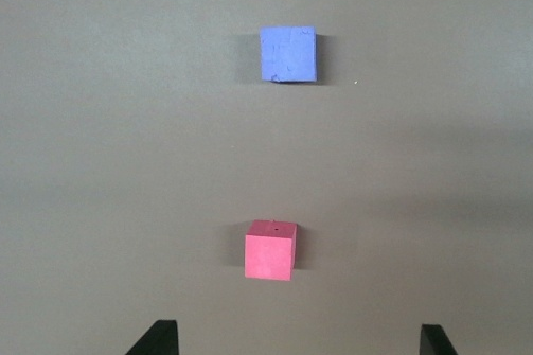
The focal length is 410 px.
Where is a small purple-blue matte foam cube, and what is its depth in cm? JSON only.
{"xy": [287, 47], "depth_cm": 46.4}
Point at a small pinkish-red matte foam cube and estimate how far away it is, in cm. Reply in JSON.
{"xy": [271, 240], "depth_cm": 52.2}
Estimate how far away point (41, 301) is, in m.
0.614
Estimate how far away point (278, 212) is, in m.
0.573
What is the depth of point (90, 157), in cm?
55.8
